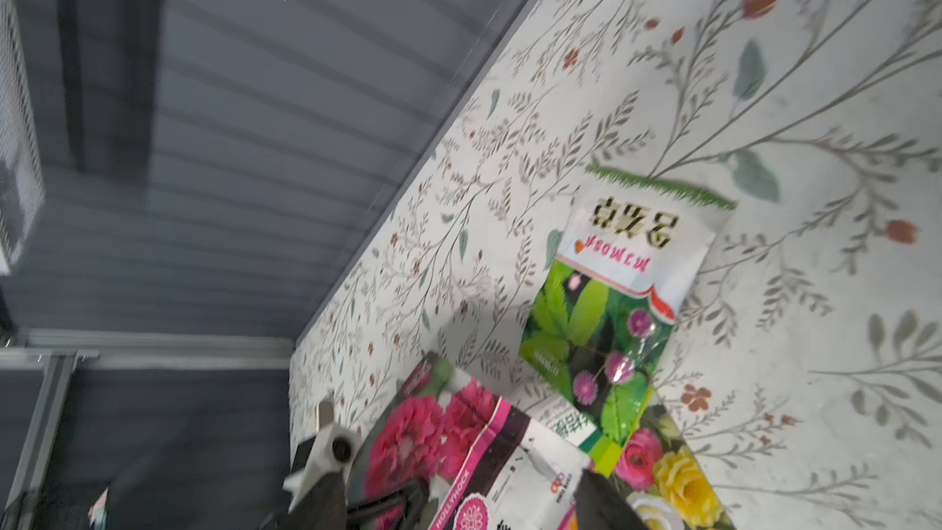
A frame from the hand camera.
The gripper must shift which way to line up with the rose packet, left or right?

Right.

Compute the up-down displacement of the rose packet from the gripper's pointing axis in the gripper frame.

4.0 inches down.

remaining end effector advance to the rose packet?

2.7 inches.

